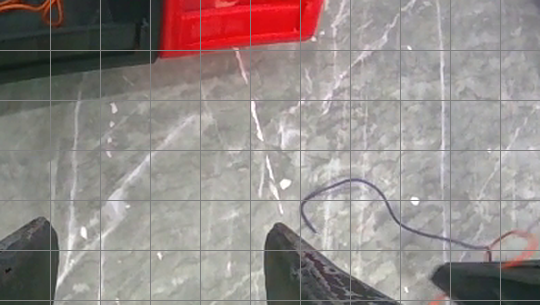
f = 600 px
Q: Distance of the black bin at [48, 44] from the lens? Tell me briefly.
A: 32.1 centimetres from the camera.
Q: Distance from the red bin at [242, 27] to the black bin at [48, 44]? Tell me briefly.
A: Roughly 12.8 centimetres.
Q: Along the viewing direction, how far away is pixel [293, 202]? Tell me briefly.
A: I'd say 41.9 centimetres.
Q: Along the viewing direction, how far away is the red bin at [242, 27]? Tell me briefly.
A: Looks like 39.2 centimetres.
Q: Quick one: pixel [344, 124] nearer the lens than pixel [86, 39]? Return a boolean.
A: False
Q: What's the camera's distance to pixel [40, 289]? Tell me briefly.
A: About 12.4 centimetres from the camera.
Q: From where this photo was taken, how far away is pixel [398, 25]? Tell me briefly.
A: Roughly 51.8 centimetres from the viewpoint.
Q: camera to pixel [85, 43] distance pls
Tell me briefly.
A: The depth is 33.4 centimetres.
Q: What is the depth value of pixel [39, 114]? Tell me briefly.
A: About 34.8 centimetres.
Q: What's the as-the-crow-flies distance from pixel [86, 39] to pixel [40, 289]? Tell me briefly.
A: Roughly 23.6 centimetres in a straight line.
